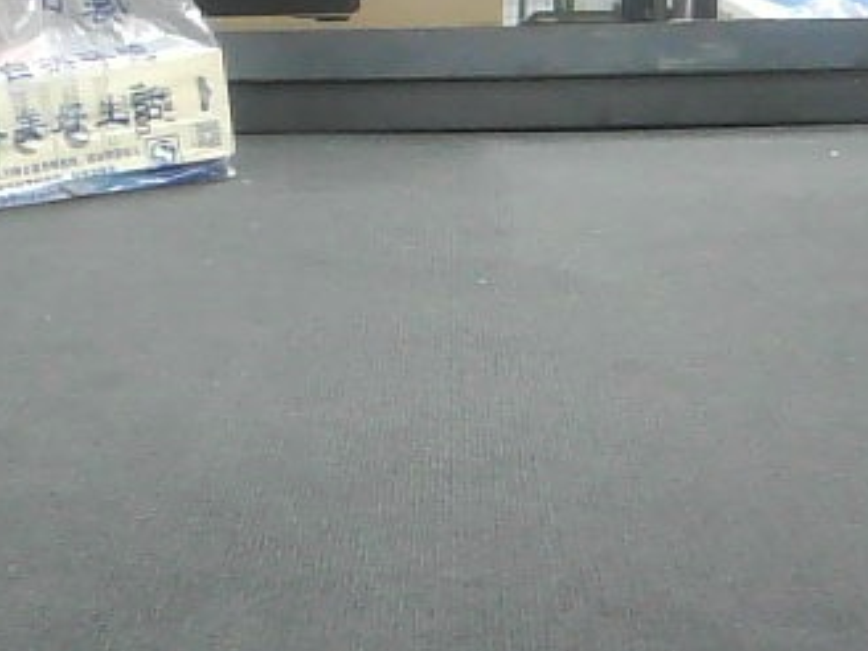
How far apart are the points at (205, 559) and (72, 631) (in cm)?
5.1
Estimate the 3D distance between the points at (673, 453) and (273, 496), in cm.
14.4
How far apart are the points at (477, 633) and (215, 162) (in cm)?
61.3
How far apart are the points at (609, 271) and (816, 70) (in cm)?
44.0
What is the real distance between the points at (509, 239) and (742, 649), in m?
0.435
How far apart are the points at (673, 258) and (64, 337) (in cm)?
32.2
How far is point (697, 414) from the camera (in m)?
0.501
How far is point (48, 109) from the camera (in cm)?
82.6
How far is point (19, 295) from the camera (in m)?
0.662
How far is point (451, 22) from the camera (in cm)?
103.3
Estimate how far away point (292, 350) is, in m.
0.581
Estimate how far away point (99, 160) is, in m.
0.851
